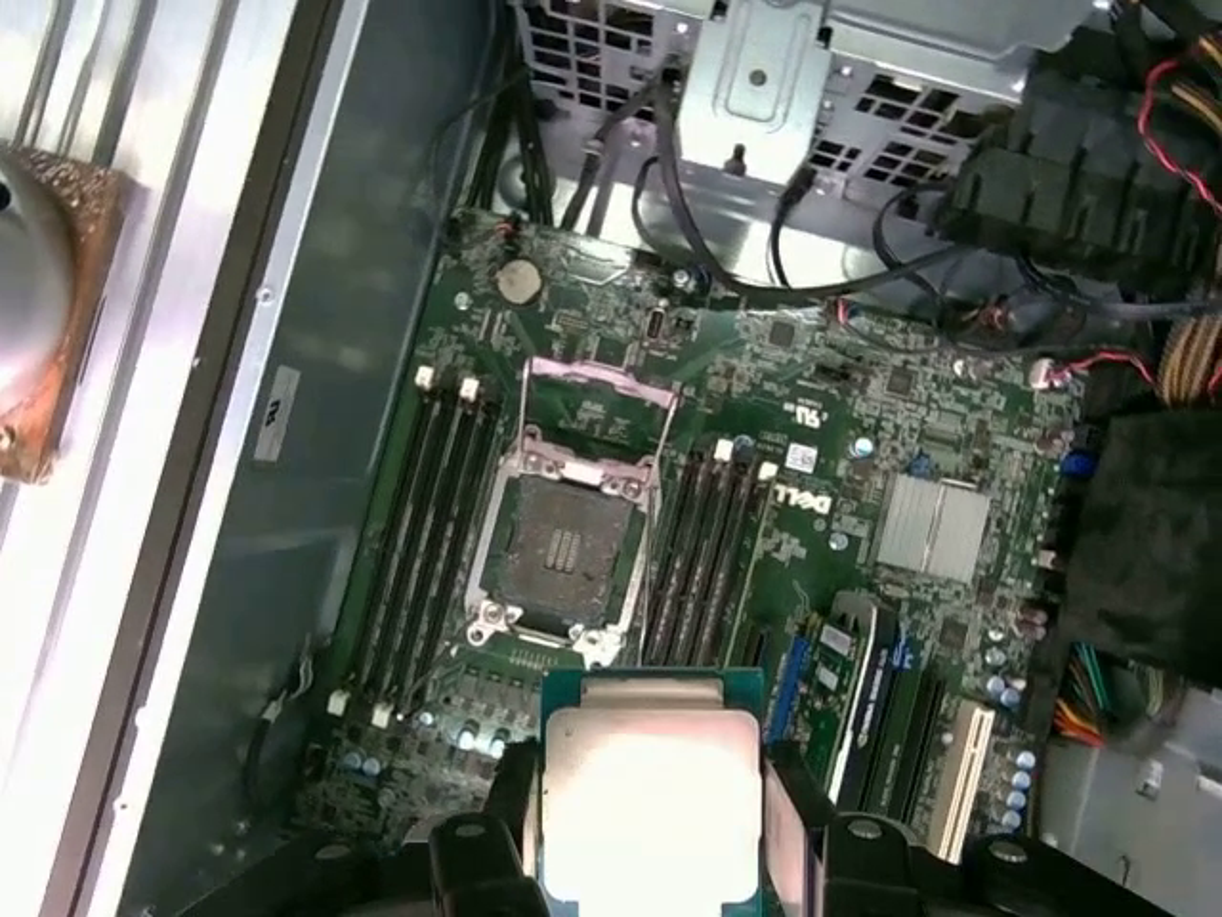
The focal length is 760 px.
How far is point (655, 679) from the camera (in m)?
0.156
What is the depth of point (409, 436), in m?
0.345
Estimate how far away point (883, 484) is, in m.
0.347
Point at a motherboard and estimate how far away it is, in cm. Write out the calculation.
Location: (642, 469)
Edges: (368, 512), (1026, 671)
Apparent size = sqrt((1026 - 368)**2 + (671 - 512)**2) = 677 px
Real size ~ 30.9 cm
Depth = focal length * real size / apparent size = 760 * 30.9 / 677 = 34.7 cm
